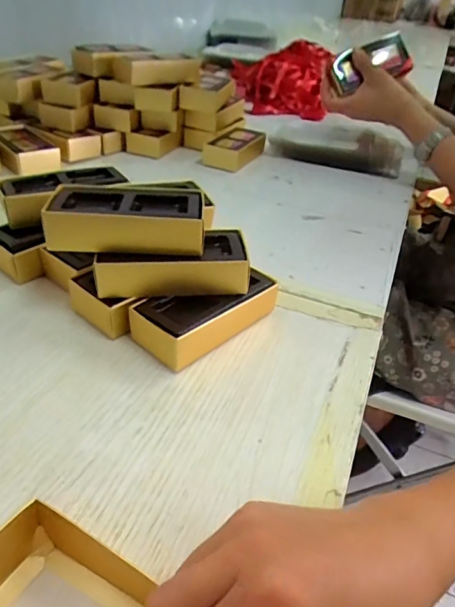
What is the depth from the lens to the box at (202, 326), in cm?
38.2
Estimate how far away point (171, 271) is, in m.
0.357
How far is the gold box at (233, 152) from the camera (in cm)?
72.7
